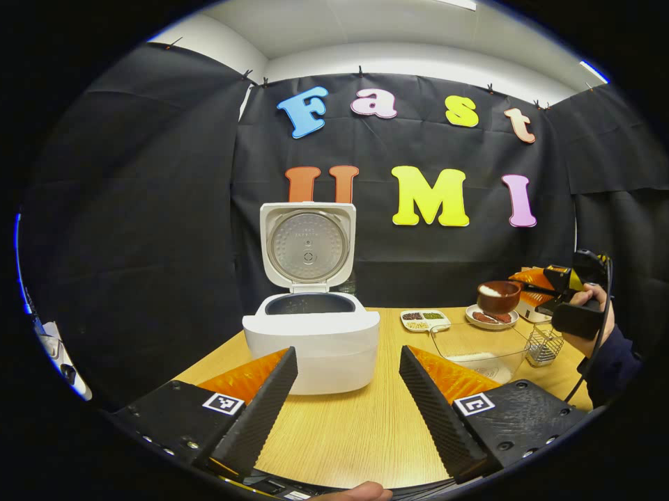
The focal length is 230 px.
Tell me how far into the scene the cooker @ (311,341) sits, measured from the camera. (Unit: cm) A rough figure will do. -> About 30 cm from the camera.
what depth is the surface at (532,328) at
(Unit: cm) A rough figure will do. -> Depth: 48 cm.
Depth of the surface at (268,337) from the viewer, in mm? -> 292 mm from the camera.
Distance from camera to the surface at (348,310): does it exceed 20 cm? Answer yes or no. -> yes
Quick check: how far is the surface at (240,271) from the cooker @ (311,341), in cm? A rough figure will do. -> I get 75 cm.
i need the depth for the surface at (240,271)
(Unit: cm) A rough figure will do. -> Roughly 94 cm from the viewpoint.
